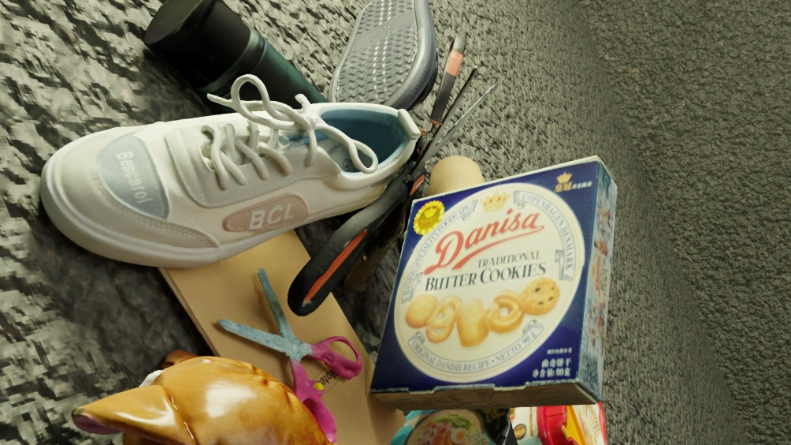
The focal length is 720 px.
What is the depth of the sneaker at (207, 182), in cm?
45.2
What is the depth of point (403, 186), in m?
0.517
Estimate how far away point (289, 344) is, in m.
0.488
